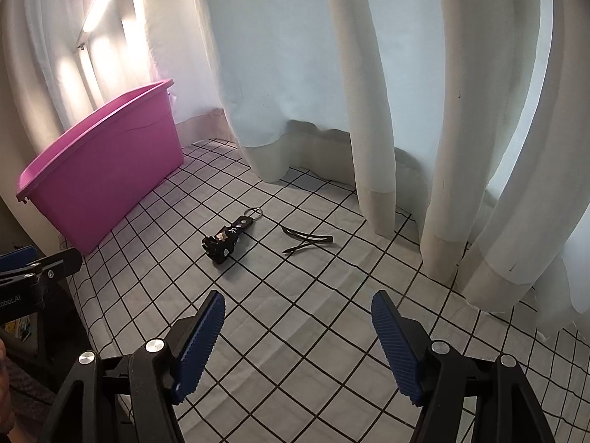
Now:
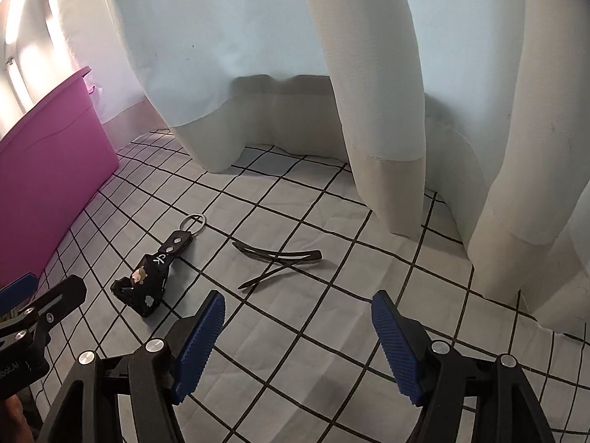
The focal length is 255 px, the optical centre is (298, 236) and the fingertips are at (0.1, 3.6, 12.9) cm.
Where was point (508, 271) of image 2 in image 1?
[437, 259]
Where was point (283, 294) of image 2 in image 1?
[308, 258]
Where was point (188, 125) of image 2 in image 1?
[256, 148]
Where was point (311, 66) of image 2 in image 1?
[340, 125]
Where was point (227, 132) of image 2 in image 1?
[279, 156]
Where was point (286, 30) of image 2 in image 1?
[328, 98]
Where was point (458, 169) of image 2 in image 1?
[421, 201]
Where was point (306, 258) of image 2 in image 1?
[324, 240]
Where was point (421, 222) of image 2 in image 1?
[395, 229]
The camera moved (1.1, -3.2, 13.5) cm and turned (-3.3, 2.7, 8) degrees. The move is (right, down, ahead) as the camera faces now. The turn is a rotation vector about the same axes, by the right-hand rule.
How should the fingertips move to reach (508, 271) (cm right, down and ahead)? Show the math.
Match in image 1: (437, 259)
Lens distortion: too large to triangulate
Depth by eye ≈ 11.3 cm
Right of the camera ≈ 12.7 cm
Down from the camera ≈ 2.1 cm
Offset = (right, down, depth) - fingertips = (12.7, 2.1, 11.3) - (0.1, 3.6, 12.9) = (12.6, -1.5, -1.6) cm
Is that point where the fingertips would close? no
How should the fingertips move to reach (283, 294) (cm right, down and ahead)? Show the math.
Match in image 1: (308, 258)
Lens distortion: small
Corrected for the turn = (308, 258) rotated by (3.3, -2.7, -8) degrees = (298, 243)
Disparity in y = 243 - 294 = -51 px
Pixels from centre = 243 - 236 = 7 px
Depth = (focal length * move down - pixels from centre * move ahead) / disparity = (255 * (-3.2) - 7 * 13.5) / (-51) = (-816 - 94.5) / (-51) = -910.5 / (-51) = 17.9 cm
Right of the camera = (x - centre x) * depth / focal length = (283 - 298) * 17.9 / 255 = -1.1 cm
Down from the camera = (y - centre y) * depth / focal length = (294 - 236) * 17.9 / 255 = 4.1 cm
Offset = (right, down, depth) - fingertips = (-1.1, 4.1, 17.9) - (0.1, 3.6, 12.9) = (-1.2, 0.5, 5.0) cm
Is that point where the fingertips would close? no
